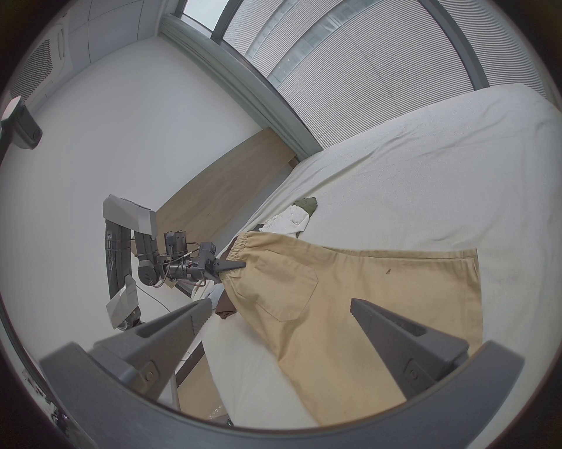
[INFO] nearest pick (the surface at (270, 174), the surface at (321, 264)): The surface at (321, 264)
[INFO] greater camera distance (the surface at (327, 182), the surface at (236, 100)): The surface at (236, 100)
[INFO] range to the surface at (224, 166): 104.6 centimetres
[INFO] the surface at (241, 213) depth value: 108.1 centimetres
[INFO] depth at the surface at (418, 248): 19.2 centimetres
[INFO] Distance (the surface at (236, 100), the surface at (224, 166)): 77.8 centimetres
